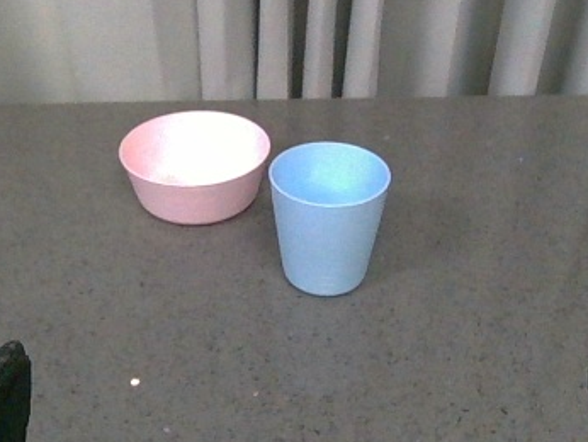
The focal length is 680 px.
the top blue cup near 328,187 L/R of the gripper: Right
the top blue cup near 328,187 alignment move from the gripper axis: 0.044 m right, then 0.154 m down
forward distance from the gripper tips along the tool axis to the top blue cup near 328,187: 0.336 m
